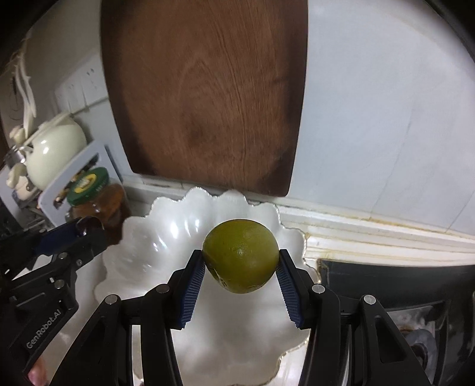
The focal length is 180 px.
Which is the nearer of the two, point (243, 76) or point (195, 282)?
point (195, 282)

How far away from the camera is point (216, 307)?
0.22 meters

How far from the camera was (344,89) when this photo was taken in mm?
146

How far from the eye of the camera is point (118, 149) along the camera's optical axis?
302mm

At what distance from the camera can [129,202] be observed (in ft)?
1.23

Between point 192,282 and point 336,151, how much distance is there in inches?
8.49

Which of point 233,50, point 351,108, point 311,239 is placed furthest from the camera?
point 311,239

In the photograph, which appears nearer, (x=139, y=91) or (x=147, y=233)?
(x=139, y=91)

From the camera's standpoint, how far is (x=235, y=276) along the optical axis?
93 millimetres

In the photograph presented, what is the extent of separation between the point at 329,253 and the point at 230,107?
0.859ft

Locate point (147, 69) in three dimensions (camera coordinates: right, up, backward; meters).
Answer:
(-0.110, 0.160, -0.152)

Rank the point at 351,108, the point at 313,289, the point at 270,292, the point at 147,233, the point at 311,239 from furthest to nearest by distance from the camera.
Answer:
the point at 311,239 > the point at 147,233 > the point at 270,292 > the point at 351,108 > the point at 313,289

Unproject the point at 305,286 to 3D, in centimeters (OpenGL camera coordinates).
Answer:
(3.2, -4.0, -7.9)

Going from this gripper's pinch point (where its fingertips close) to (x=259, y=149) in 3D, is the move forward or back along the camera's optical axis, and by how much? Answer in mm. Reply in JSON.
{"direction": "forward", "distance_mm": 67}

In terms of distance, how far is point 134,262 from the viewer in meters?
0.24

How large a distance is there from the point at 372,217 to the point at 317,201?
0.11 metres

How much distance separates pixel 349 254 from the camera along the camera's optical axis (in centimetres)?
26.5

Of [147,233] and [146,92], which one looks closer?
[146,92]

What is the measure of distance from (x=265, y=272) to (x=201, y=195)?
0.702 ft

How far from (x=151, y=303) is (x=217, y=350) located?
0.18 m

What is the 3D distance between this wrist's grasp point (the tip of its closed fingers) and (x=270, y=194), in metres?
0.12

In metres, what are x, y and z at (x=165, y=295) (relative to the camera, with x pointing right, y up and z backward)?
(-0.034, -0.041, -0.071)

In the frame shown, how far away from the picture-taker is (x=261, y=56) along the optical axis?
0.412ft

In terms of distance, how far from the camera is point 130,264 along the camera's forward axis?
0.23 m

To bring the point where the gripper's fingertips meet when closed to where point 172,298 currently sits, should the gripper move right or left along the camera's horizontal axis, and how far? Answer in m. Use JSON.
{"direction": "left", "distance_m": 0.032}

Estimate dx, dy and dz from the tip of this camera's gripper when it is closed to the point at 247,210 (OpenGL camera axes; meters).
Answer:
(0.010, 0.028, -0.149)

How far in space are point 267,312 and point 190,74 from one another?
29.3 centimetres
